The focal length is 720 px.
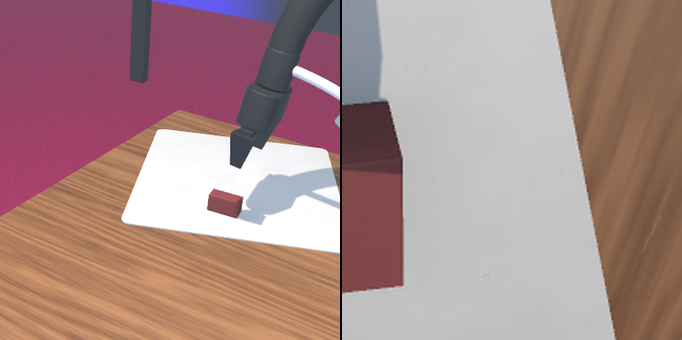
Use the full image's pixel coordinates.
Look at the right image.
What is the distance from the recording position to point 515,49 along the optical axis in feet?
0.647

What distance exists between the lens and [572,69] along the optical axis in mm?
209

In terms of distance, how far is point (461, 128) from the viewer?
0.209 meters

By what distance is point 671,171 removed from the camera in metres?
0.246

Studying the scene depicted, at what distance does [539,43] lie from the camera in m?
0.198

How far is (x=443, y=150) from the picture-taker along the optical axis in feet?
0.697

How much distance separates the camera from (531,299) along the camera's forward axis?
0.267 m

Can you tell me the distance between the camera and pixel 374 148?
0.583 ft
